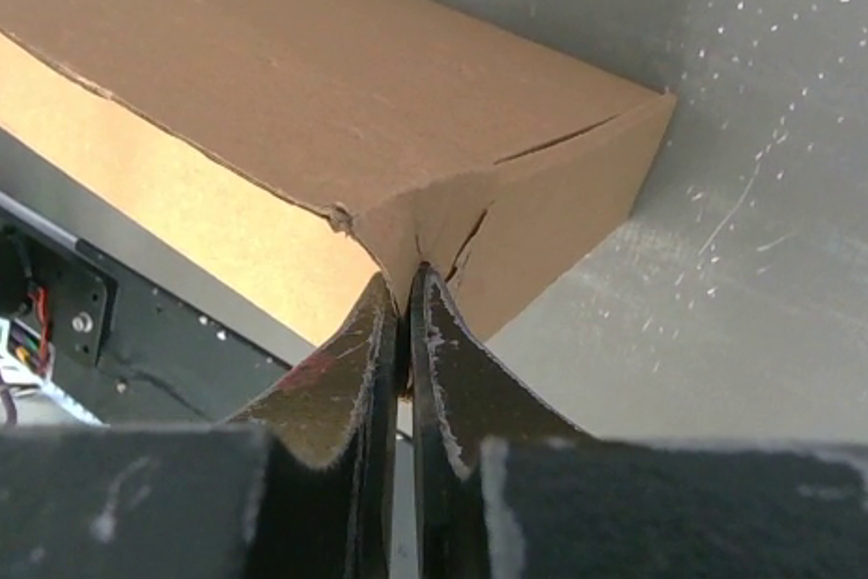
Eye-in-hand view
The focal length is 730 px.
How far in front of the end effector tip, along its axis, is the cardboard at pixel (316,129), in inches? It's 0.9 in.
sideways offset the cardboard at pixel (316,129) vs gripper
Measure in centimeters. Estimate: 1.8 cm to the left.
